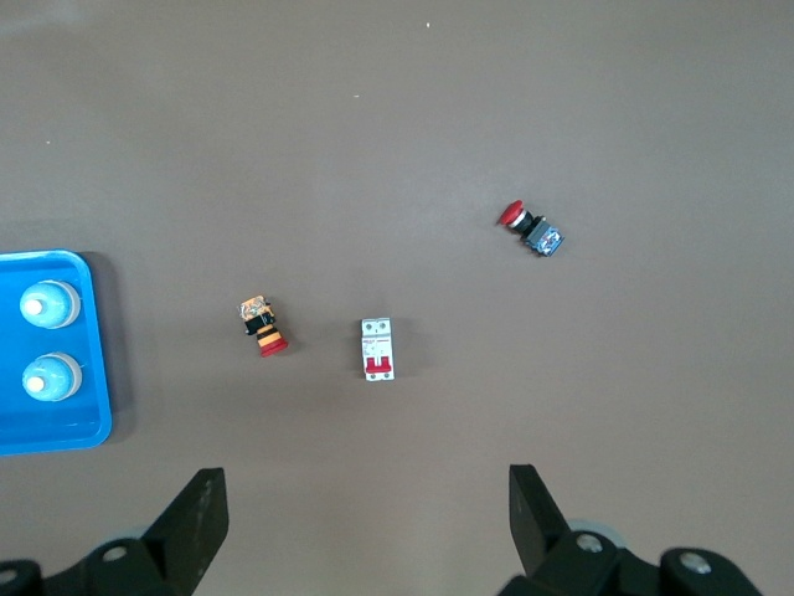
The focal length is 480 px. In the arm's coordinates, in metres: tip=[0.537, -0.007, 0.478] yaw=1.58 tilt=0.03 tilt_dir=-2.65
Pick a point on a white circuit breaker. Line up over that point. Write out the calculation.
White circuit breaker: pixel (376, 329)
Where the gripper would land: (392, 311)
Error right in the image ≈ -0.020 m
Error up in the image ≈ -0.018 m
Image right, in the arm's axes = (cos(yaw), sin(yaw)) = (cos(1.58), sin(1.58)) = (-0.009, 1.000)
Image up, in the arm's axes = (-sin(yaw), cos(yaw)) = (-1.000, -0.009)
Move = error right × image right + error up × image up = -0.020 × (-0.009, 1.000) + (-0.018) × (-1.000, -0.009) = (0.018, -0.020) m
Target = tip + move = (0.537, -0.007) + (0.018, -0.020) = (0.555, -0.027) m
Distance to move = √(0.018² + (-0.020)²) = 0.027 m
Lined up to begin with (within 0.02 m)? 0.027 ≥ 0.02, so no
